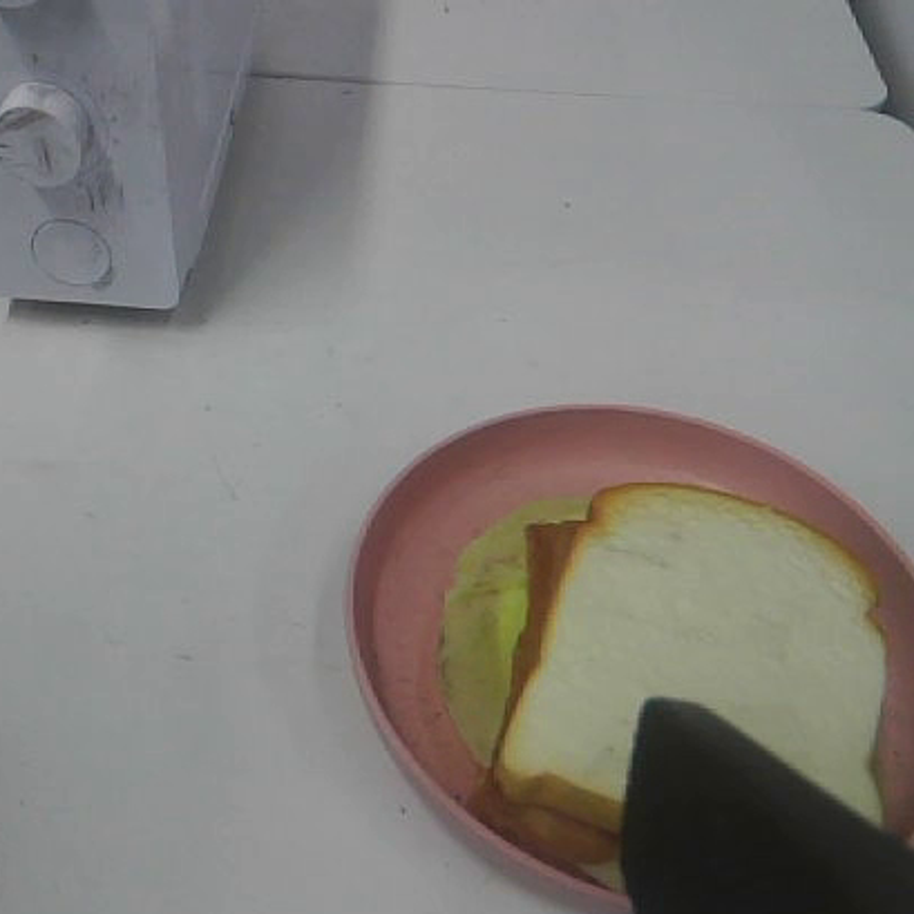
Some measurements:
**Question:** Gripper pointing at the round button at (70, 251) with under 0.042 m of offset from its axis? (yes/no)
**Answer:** No

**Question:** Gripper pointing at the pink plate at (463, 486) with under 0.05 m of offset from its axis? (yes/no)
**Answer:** No

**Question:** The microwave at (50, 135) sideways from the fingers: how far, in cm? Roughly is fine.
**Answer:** Best guess: 9 cm left.

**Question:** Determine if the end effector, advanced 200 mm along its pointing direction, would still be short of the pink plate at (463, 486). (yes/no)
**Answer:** Yes

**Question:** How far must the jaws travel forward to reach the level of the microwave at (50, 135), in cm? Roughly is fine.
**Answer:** 36 cm forward.

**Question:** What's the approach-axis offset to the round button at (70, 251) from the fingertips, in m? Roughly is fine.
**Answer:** Roughly 0.41 m.

